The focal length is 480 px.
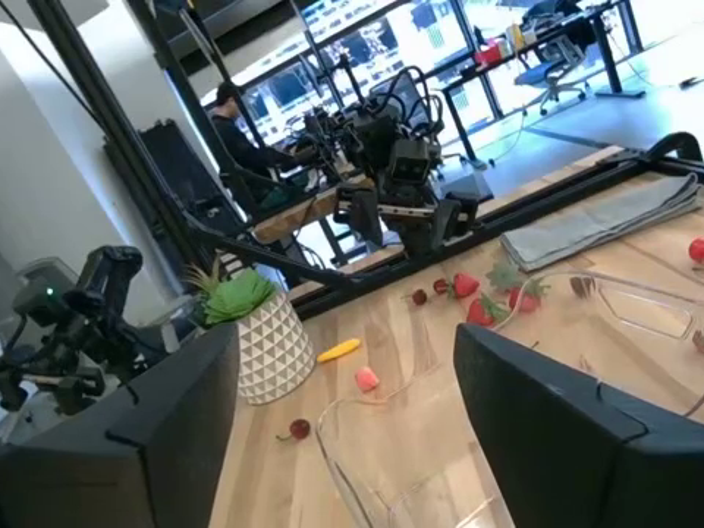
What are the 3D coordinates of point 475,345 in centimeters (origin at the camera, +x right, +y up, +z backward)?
(2.5, -1.7, -10.0)

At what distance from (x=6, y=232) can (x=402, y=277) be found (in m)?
4.00

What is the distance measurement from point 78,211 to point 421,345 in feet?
12.42

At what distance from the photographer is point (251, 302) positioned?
610 mm

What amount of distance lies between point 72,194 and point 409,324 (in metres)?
3.73

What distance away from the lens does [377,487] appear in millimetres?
432

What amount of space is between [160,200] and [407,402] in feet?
1.68

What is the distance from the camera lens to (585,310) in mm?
534

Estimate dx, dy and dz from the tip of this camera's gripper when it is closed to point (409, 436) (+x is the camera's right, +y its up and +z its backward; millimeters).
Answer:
(54, -151, -365)

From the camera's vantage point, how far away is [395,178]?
0.64m

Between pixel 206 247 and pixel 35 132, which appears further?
pixel 35 132

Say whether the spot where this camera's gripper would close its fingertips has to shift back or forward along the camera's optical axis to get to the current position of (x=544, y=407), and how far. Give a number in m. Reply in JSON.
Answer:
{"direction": "back", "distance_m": 0.033}

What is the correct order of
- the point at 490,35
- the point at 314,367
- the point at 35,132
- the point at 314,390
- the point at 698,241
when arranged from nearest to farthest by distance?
the point at 698,241 < the point at 314,390 < the point at 314,367 < the point at 35,132 < the point at 490,35

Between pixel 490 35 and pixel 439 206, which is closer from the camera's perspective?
pixel 439 206

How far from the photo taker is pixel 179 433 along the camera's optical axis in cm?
6.6

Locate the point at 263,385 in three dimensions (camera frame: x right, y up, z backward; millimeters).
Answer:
(-119, -161, -631)

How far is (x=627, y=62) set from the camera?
4.15 metres

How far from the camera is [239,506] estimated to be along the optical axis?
0.48 m

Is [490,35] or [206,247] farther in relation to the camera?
[490,35]

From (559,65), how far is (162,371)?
15.191 feet

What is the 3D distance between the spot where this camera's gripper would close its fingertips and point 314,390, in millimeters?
536

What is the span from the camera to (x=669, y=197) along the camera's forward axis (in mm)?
626

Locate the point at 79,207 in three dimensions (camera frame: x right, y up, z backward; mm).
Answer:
(-2147, 445, -3606)

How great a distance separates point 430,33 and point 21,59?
3.10m

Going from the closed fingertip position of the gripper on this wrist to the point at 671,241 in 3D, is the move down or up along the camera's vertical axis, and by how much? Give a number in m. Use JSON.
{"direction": "up", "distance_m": 0.044}

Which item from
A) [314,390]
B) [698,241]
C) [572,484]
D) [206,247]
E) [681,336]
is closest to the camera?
[572,484]

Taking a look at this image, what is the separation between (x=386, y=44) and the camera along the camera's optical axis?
11.997 feet
